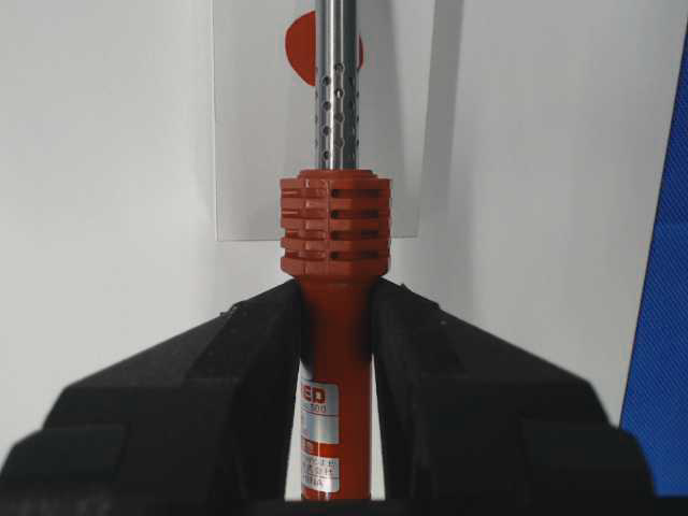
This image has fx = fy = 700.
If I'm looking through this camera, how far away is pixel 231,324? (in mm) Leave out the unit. 111
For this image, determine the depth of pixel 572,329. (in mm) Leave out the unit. 230
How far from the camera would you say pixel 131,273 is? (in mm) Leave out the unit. 201
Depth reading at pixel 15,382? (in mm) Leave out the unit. 206
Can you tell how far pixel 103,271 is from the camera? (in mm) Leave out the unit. 200
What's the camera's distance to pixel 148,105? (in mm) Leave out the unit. 187
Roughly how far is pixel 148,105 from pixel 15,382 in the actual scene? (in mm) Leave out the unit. 91
